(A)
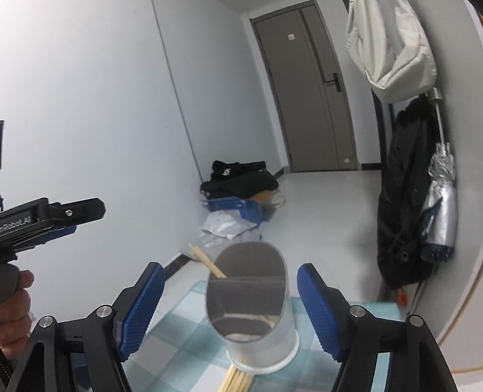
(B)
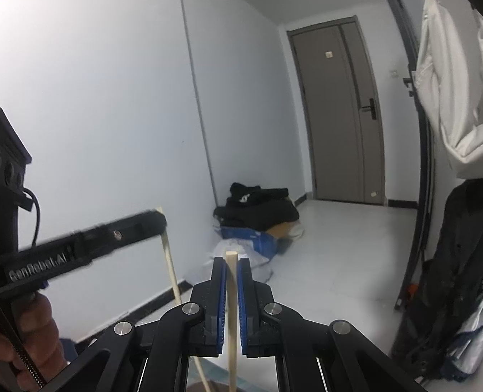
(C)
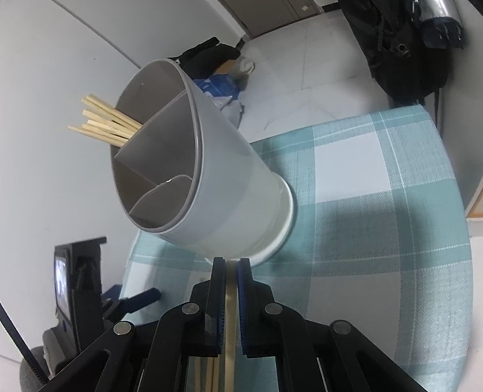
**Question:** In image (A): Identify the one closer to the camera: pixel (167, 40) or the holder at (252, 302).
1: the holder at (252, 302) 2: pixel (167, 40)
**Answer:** 1

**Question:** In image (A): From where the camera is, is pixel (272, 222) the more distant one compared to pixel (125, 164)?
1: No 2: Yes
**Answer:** 2

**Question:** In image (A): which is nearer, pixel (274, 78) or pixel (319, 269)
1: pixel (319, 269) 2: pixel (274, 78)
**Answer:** 1

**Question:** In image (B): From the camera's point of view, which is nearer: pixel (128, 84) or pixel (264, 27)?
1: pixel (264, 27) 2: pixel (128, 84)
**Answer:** 2

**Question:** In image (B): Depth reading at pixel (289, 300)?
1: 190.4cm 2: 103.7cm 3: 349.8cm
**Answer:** 2

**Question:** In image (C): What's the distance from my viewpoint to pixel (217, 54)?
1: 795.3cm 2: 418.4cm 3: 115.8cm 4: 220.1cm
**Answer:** 3

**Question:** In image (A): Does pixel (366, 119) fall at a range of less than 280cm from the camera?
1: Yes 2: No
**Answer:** 1

